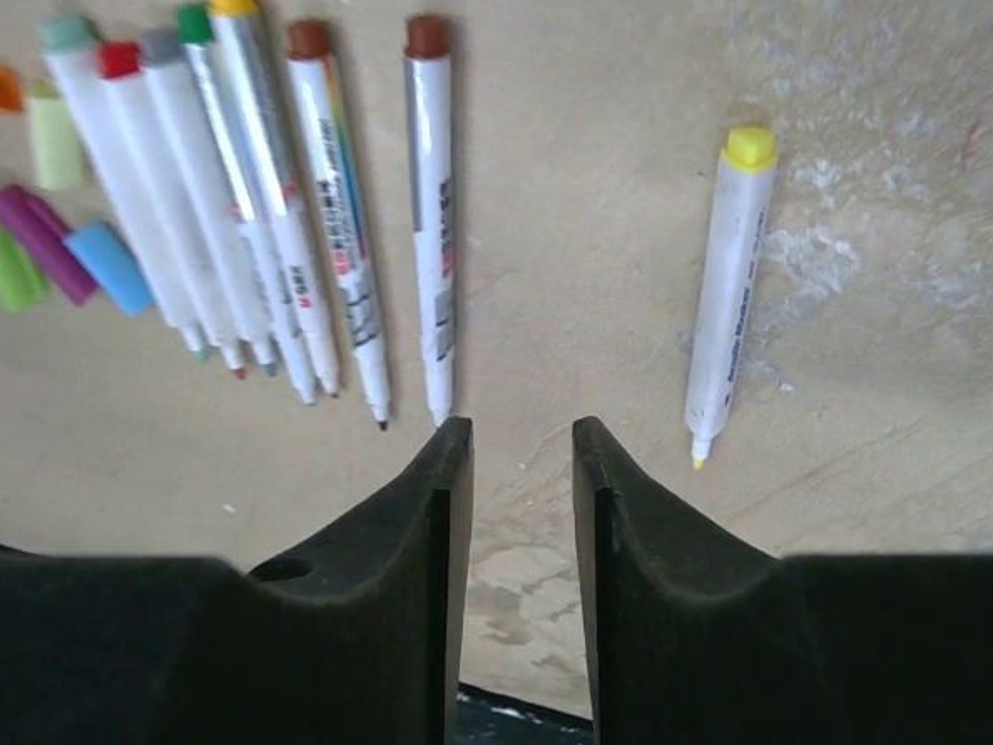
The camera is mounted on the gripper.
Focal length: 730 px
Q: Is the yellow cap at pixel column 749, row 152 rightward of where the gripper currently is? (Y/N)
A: Y.
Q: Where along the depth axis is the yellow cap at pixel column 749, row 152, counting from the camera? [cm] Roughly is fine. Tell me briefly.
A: The camera sees the yellow cap at pixel column 749, row 152 at a depth of 16cm.
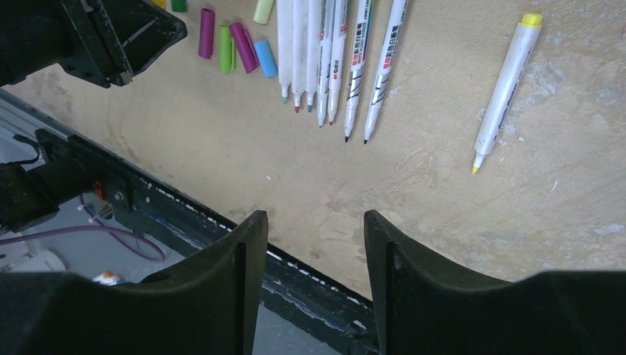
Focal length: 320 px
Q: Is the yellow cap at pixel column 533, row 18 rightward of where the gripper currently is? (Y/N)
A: Y.
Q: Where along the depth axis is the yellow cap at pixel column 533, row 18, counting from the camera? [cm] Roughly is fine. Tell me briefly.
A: The camera sees the yellow cap at pixel column 533, row 18 at a depth of 19cm.
